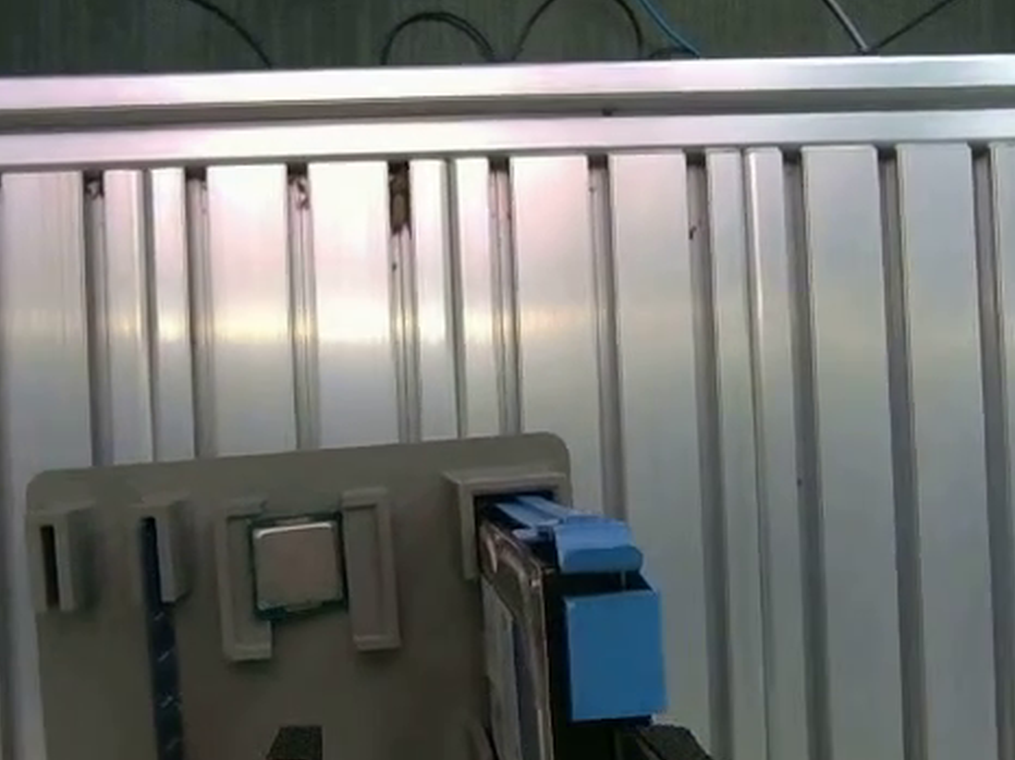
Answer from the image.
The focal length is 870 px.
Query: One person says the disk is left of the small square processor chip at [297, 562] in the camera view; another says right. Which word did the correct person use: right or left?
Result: right
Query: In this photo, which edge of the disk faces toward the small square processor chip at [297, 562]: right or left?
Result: left
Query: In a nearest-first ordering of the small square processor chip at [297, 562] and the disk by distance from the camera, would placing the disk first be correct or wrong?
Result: correct
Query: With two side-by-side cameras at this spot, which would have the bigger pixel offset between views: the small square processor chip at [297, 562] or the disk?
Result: the disk
